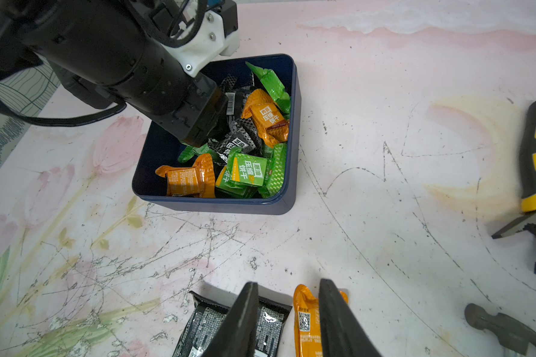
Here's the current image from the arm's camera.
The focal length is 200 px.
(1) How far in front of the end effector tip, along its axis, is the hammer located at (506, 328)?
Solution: 3.6cm
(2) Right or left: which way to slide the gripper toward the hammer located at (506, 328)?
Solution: right
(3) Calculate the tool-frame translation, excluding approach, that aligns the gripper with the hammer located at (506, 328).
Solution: right by 18.1cm; down by 9.0cm
